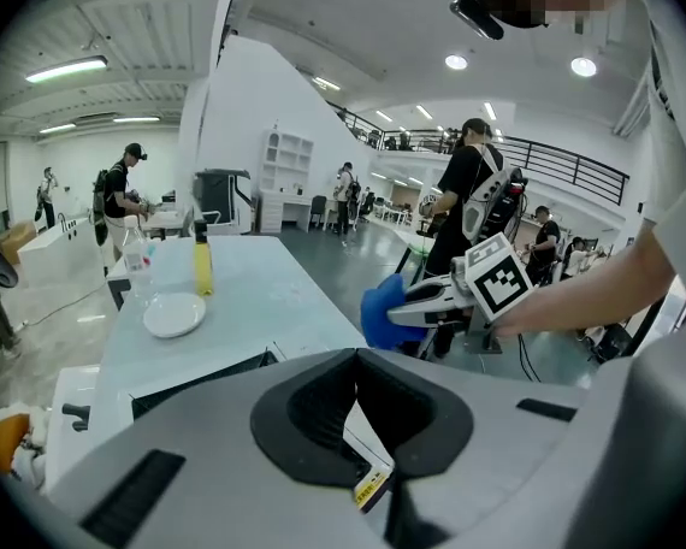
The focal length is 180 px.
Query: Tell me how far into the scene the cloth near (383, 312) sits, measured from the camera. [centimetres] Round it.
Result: 27 cm.
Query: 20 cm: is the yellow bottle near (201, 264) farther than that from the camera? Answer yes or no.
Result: Yes.
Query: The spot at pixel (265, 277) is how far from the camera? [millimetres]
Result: 607 mm.
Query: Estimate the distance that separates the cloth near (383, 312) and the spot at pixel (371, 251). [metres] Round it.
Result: 3.32 m.
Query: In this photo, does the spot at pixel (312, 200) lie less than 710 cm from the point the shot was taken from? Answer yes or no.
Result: Yes.
